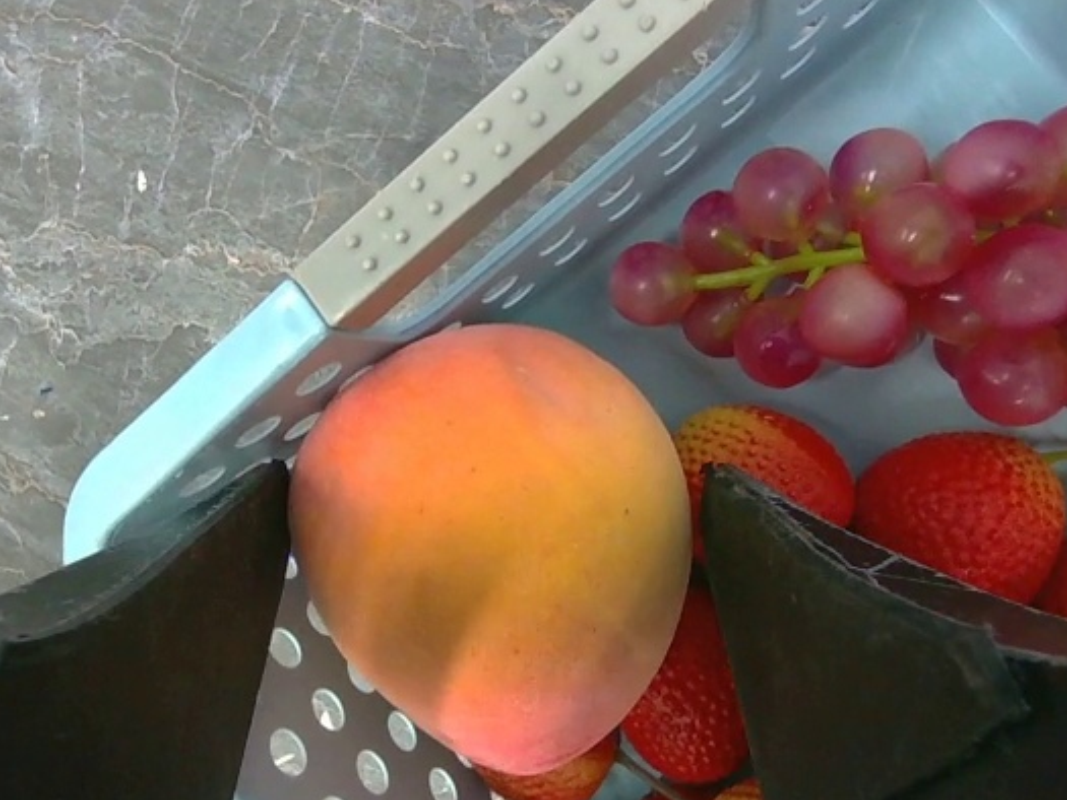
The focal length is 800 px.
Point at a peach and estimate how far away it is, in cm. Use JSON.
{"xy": [488, 512], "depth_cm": 11.0}
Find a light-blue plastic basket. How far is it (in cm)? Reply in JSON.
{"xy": [931, 15], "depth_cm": 16.6}
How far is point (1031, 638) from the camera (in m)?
0.070
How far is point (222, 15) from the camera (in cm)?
20.9
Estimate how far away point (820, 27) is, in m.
0.145
